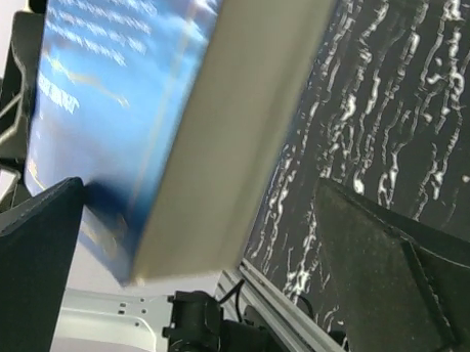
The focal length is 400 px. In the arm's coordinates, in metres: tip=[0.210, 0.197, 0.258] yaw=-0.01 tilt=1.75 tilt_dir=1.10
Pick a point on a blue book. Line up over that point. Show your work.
Blue book: pixel (165, 100)
Spot straight below the gripper: (198, 187)
Offset right in the picture ~ 0.032 m, ignoring height (the point only appears left of the landing spot because of the viewpoint)
Offset up in the picture ~ -0.016 m, ignoring height (the point only appears above the landing spot because of the viewpoint)
Picture right, in the arm's axes = (cos(yaw), sin(yaw)) = (cos(-0.01), sin(-0.01)) = (1.000, -0.010)
Picture up, in the arm's axes = (-sin(yaw), cos(yaw)) = (0.010, 1.000)
Move = offset right * picture right + offset up * picture up = 0.032 * (1.000, -0.010) + (-0.016) * (0.010, 1.000) = (0.032, -0.016) m
Target = tip + move = (0.210, 0.197) + (0.032, -0.016) = (0.242, 0.181) m
Distance to move = sqrt(0.032**2 + (-0.016)**2) = 0.036 m
Lined up to begin with (within 0.02 m)? 0.036 >= 0.02, so no
